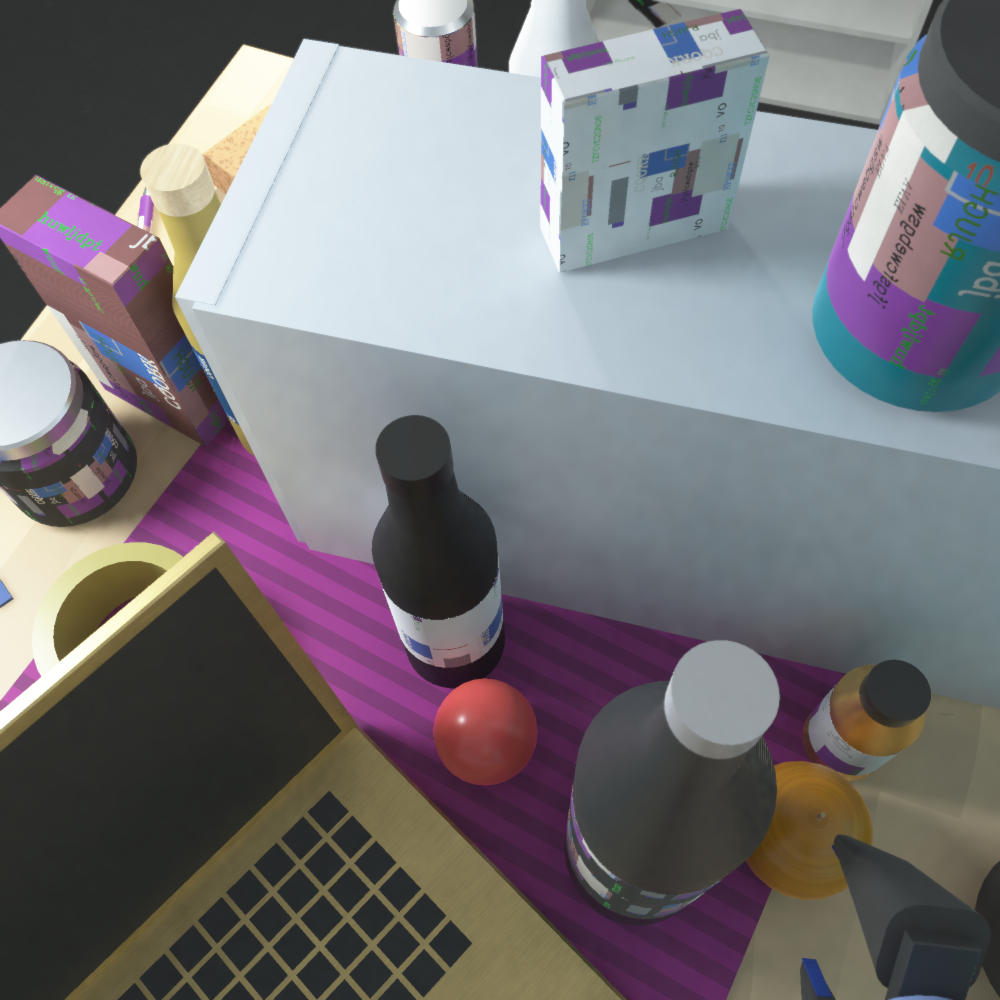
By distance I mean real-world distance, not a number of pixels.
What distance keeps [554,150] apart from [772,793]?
0.251 metres

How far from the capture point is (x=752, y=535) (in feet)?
1.554

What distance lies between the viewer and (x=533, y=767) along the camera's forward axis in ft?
1.888

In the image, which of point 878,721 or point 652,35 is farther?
point 878,721

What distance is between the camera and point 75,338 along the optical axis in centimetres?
64.1

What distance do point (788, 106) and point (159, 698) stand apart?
5.108ft

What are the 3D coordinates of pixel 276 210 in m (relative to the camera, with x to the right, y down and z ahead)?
(-0.098, -0.127, 0.447)

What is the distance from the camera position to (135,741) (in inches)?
17.25

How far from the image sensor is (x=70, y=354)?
2.358 ft

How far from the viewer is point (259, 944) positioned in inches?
20.73

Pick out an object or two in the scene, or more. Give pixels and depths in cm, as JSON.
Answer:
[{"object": "bottle", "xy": [673, 785], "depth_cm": 33.4}, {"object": "box", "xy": [112, 303], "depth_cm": 55.0}]

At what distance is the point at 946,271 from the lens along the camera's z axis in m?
0.320

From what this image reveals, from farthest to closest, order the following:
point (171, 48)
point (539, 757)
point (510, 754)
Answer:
point (171, 48), point (539, 757), point (510, 754)

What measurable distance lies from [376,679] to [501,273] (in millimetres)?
276

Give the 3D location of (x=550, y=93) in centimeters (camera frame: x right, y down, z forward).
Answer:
(1.8, -14.3, 36.0)

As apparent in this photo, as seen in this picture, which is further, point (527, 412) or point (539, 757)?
point (539, 757)

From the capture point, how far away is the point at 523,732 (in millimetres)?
538

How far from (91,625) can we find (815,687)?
0.431m
